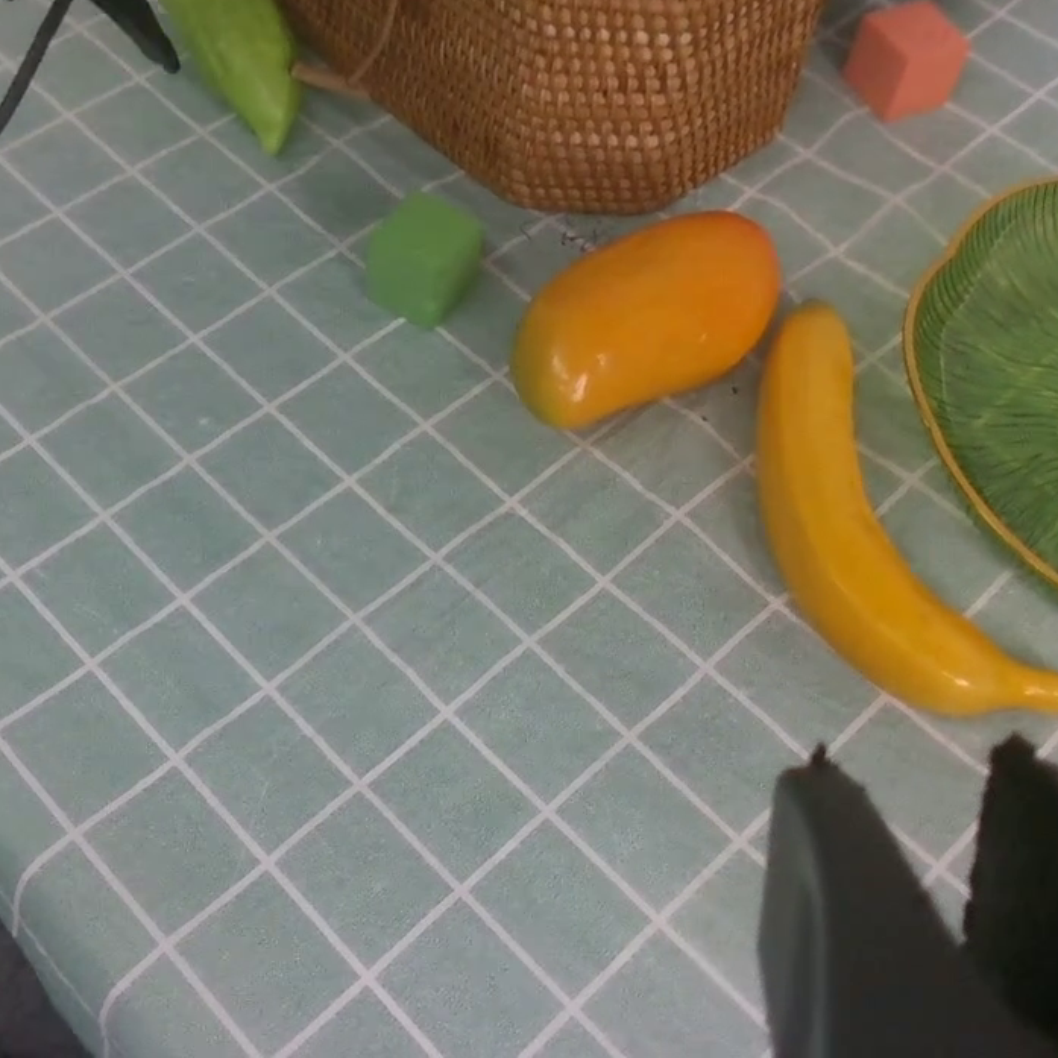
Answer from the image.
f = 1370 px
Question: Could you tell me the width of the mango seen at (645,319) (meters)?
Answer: 0.062 meters.

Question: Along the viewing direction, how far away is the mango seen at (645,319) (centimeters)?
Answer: 51.1 centimeters.

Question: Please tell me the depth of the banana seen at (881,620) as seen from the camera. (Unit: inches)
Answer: 18.2 inches.

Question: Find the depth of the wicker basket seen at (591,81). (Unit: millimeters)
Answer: 546 millimeters.

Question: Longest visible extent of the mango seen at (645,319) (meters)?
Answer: 0.112 meters.

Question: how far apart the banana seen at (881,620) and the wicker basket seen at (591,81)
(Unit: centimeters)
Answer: 24.0 centimeters.

